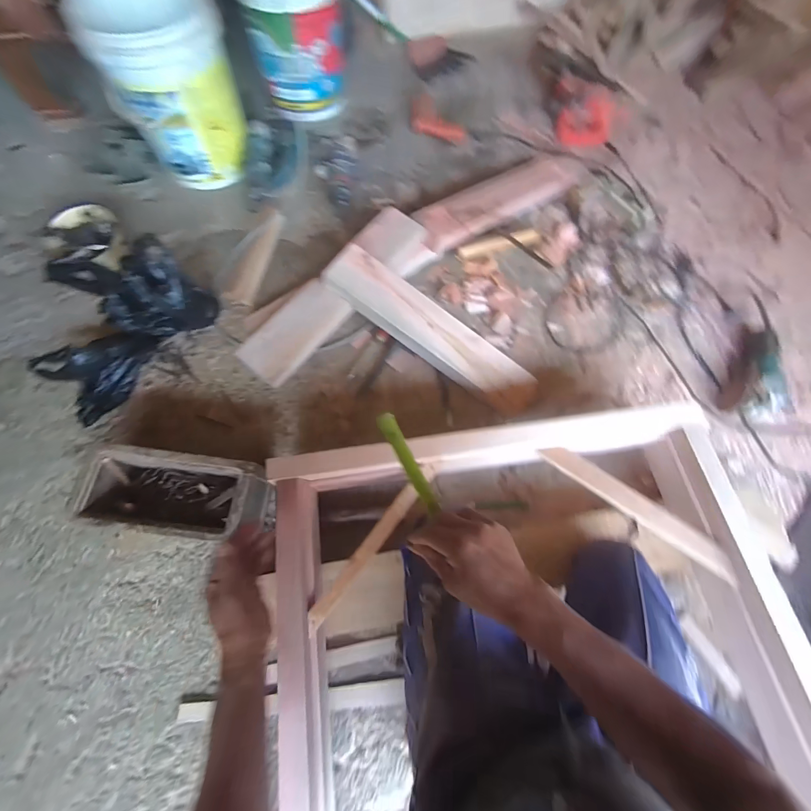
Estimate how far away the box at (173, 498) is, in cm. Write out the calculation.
Edge pixels: (83, 480), (269, 507)
Actual size ≈ 36.7 cm
Size in pixels = √((269 − 83)² + (507 − 480)²) = 188 px
Focal length ≈ 360 px
Distance = focal length × actual size / size in pixels = 360 × 36.7 / 188 = 70.3 cm
